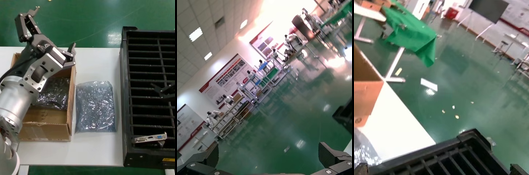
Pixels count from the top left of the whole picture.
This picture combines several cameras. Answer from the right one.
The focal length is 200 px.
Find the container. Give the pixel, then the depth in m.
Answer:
(456, 168), 0.441 m

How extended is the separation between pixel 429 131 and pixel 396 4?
139.0 centimetres

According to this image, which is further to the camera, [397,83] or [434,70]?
[434,70]

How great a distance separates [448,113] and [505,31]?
206.20 inches

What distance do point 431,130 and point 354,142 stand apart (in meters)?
1.45

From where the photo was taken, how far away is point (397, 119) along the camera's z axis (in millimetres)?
662

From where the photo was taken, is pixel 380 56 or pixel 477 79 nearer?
pixel 380 56

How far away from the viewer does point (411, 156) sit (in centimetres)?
36.9

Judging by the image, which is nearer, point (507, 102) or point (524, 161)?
point (524, 161)

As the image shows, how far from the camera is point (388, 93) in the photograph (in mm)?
754

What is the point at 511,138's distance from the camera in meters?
2.62

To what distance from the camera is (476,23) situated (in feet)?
23.06

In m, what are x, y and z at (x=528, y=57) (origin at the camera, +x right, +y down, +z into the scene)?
(2.690, -0.934, 6.296)

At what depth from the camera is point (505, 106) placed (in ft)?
11.36

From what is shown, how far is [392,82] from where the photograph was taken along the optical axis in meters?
2.26

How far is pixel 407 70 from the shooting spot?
268.5 cm

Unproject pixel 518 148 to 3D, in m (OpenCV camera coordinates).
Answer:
(0.936, 0.753, 2.505)

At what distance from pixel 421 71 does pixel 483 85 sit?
1411mm
